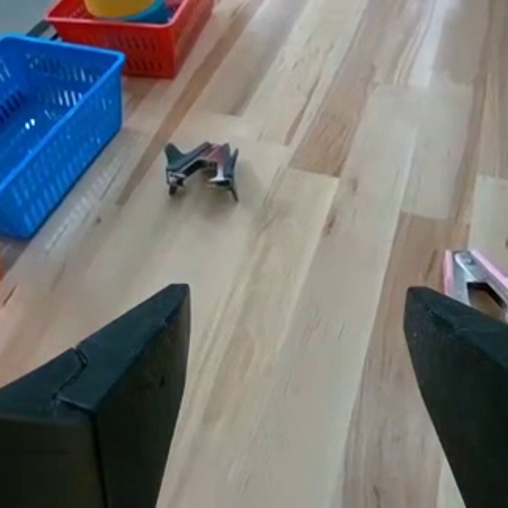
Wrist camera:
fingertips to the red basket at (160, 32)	0.085 m to the left; 0.067 m up; 0.332 m forward
